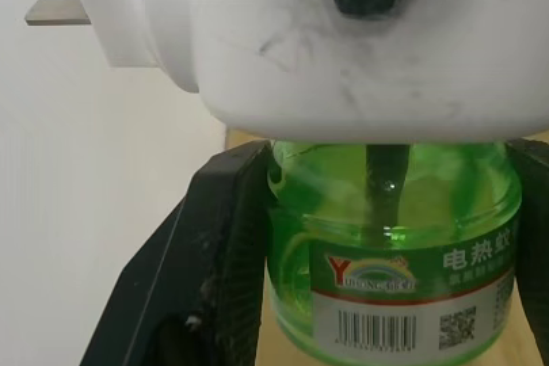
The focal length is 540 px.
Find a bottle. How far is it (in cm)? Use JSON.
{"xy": [392, 251], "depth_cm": 7.2}
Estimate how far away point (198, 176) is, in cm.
8.0
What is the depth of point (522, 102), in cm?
5.9
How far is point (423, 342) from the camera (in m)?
0.076
